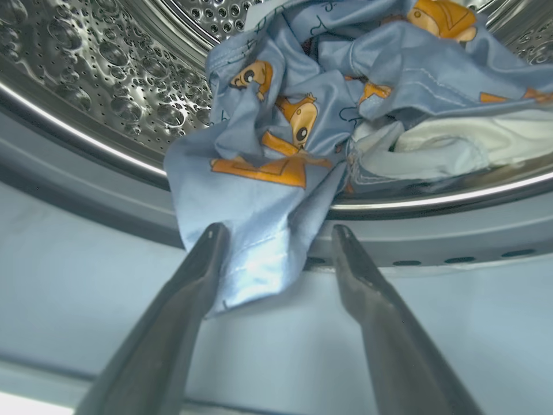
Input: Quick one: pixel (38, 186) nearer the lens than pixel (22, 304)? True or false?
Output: false
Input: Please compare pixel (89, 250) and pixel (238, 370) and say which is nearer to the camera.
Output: pixel (238, 370)
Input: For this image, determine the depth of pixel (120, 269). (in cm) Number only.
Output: 12.6
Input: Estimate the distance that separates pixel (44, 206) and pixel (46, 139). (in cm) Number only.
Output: 3.5
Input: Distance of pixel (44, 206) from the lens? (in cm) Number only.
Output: 12.7
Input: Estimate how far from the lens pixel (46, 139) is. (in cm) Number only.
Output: 13.8
